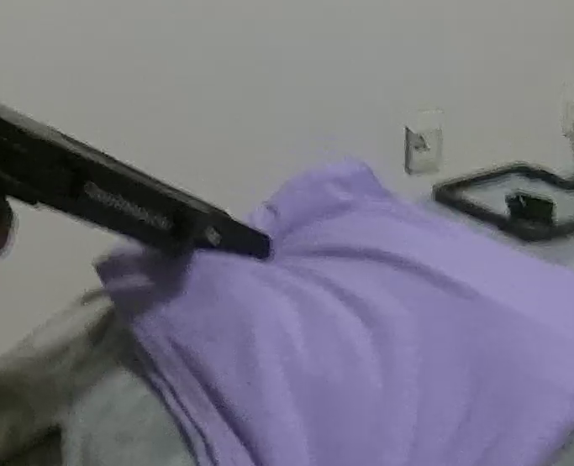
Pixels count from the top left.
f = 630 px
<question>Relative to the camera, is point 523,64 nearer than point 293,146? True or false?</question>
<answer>False</answer>
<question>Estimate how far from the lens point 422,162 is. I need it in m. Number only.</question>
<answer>1.210</answer>
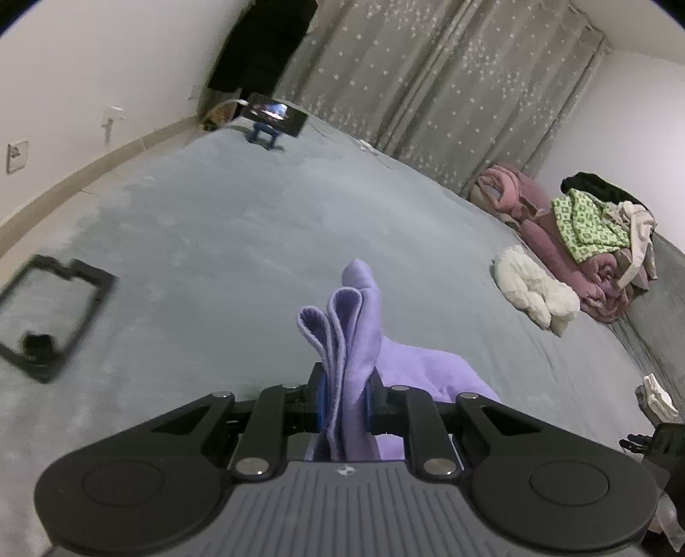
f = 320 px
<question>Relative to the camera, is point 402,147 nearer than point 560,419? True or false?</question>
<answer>False</answer>
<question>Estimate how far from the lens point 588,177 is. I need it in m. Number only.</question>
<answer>1.348</answer>
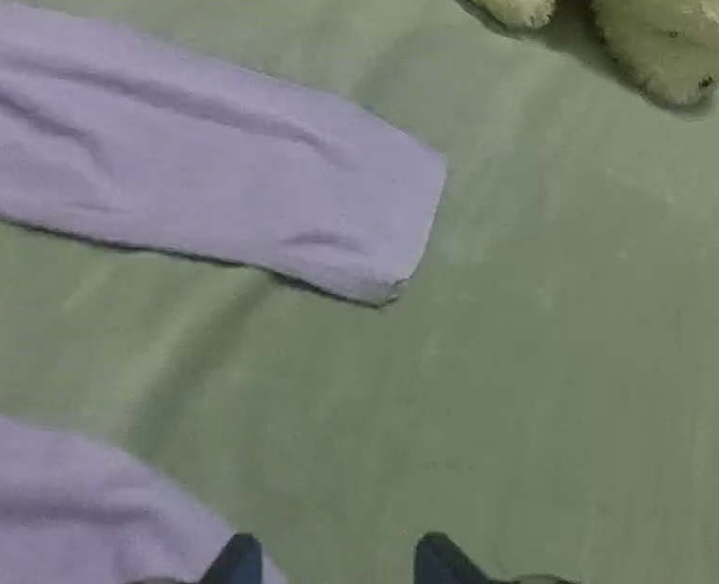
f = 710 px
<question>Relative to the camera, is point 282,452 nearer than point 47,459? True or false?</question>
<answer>False</answer>
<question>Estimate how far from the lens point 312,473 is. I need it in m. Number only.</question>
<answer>0.228</answer>
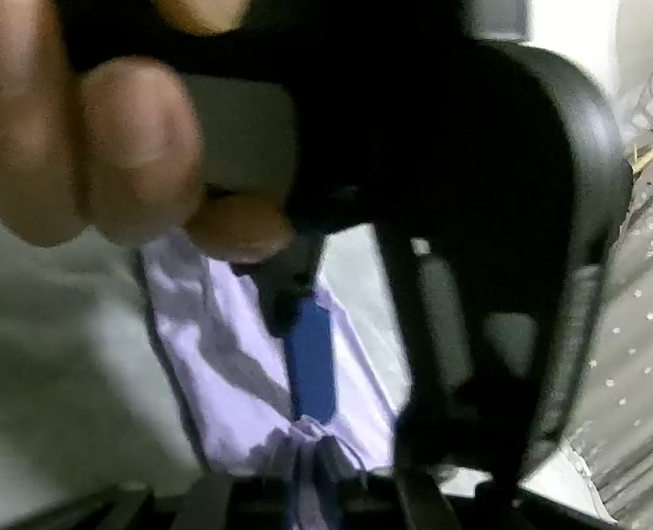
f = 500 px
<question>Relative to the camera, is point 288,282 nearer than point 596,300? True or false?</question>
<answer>False</answer>
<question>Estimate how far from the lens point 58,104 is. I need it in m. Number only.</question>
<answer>0.066</answer>
